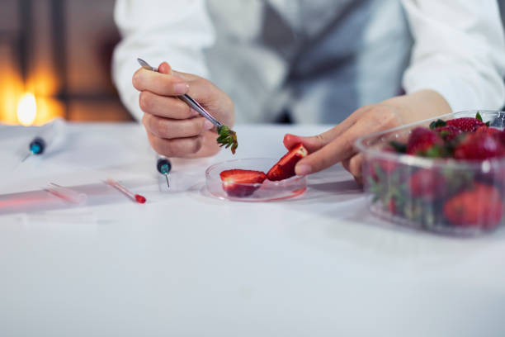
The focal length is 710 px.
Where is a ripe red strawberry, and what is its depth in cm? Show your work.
Position in the image: (475, 207)
Edges: (444, 211), (502, 203)
Size in pixels = sqrt((502 - 444)^2 + (211 - 203)^2) = 59 px
Real size ≈ 4.3 cm
Distance = focal length * real size / size in pixels = 710 * 4.3 / 59 = 51.7 cm
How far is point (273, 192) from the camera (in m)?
0.640
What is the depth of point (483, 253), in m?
0.524
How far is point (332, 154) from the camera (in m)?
0.624
